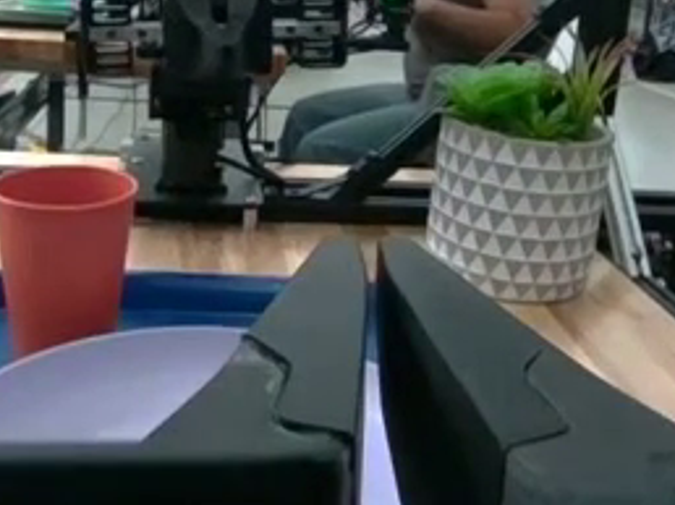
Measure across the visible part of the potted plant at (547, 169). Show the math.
Real size: about 12.6 cm
Opposite edges: (435, 157), (609, 177)
Apparent size = sqrt((609 - 435)^2 + (177 - 157)^2) = 175 px
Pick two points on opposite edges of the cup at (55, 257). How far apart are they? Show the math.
Real size: about 6.6 cm
Opposite edges: (2, 265), (126, 248)
Apparent size = sqrt((126 - 2)^2 + (265 - 248)^2) = 125 px
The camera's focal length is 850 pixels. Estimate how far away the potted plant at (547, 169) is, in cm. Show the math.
Distance from the camera = focal length * real size / apparent size = 850 * 12.6 / 175 = 61.2 cm
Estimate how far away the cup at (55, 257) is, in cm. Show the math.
Distance from the camera = focal length * real size / apparent size = 850 * 6.6 / 125 = 44.9 cm
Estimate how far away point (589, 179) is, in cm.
60.4
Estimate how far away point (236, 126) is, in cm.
73.9
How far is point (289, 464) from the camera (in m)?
0.037
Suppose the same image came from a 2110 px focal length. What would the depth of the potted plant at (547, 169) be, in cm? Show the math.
Distance from the camera = focal length * real size / apparent size = 2110 * 12.6 / 175 = 151.9 cm
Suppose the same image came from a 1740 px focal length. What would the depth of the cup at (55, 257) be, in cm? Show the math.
Distance from the camera = focal length * real size / apparent size = 1740 * 6.6 / 125 = 91.9 cm
